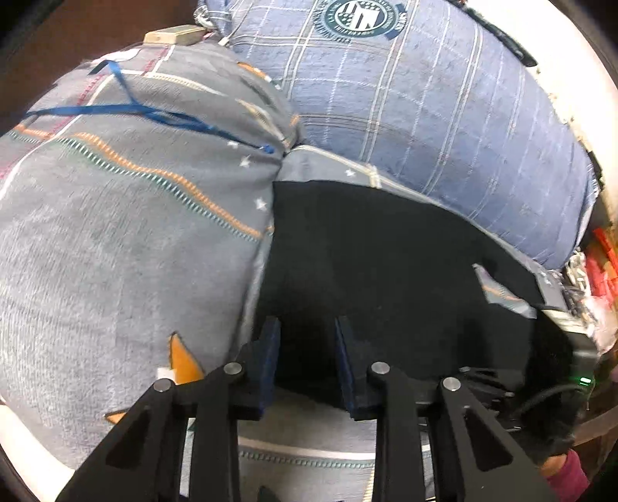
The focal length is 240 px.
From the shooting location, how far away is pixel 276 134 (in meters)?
0.303

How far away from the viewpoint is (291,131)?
1.142 ft

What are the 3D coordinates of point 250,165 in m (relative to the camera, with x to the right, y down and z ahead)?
(-0.061, -0.099, 0.230)

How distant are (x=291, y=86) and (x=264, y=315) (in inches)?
14.60

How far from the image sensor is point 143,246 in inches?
4.42

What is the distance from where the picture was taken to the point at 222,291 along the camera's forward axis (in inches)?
6.11

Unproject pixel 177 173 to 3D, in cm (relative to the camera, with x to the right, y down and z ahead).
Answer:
(-9.3, -6.1, 14.3)

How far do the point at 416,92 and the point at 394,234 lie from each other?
11.73 inches

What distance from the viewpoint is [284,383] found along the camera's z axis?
0.540 ft

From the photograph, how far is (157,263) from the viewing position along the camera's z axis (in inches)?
4.64

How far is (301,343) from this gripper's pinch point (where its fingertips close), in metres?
0.046

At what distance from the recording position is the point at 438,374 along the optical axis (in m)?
0.173

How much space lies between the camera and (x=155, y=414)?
5.0 centimetres

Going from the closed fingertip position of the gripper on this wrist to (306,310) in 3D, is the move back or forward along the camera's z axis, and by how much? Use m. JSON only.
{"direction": "forward", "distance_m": 0.049}

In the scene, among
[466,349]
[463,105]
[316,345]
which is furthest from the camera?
[463,105]

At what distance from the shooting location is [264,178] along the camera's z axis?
255 millimetres

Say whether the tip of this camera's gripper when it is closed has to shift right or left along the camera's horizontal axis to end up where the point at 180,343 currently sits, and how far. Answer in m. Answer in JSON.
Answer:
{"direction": "left", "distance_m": 0.071}

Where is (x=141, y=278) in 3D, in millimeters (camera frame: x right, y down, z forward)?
(-91, 10, 106)

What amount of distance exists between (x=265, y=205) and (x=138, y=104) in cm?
16.6

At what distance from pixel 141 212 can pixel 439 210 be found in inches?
14.21

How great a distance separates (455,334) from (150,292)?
26.3 centimetres

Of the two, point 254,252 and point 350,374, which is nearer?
point 350,374

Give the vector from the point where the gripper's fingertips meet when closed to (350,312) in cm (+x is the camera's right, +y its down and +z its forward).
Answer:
(3.5, 0.9, 5.8)

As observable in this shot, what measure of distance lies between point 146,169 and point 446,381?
0.647ft

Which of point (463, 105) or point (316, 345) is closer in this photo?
point (316, 345)

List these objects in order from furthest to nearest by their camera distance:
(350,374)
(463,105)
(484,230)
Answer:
(484,230), (463,105), (350,374)

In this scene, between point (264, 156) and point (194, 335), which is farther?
point (264, 156)
